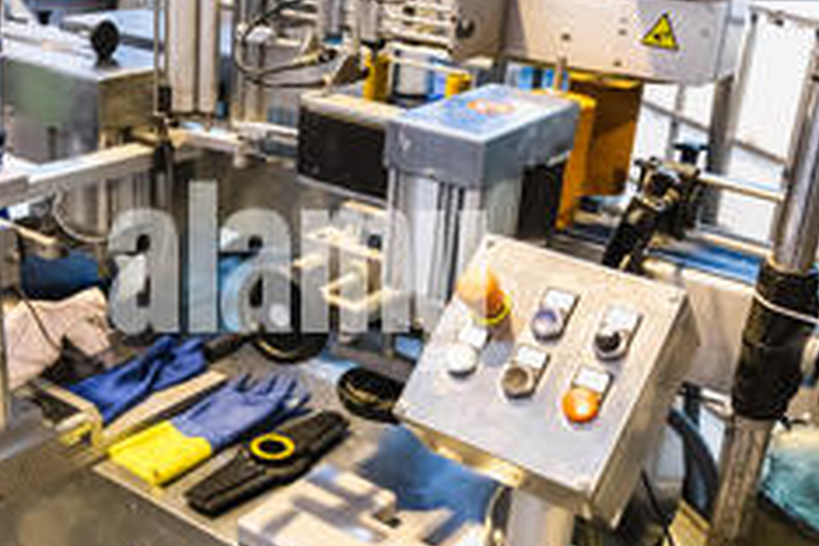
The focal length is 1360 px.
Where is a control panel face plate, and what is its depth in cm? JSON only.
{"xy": [547, 369], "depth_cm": 138.6}
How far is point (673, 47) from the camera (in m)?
1.70
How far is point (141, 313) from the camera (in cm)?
216.7
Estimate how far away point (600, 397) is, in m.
1.35
